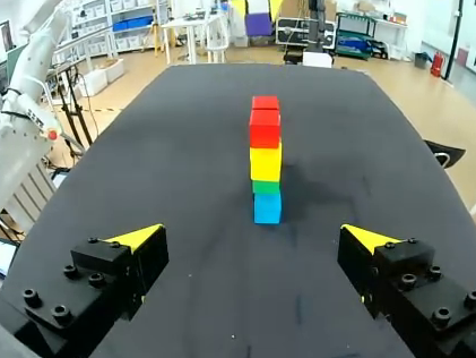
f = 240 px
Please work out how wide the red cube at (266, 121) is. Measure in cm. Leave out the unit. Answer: 2.8
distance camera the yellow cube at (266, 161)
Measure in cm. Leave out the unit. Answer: 24.2
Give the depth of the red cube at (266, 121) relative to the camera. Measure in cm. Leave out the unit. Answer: 23.5
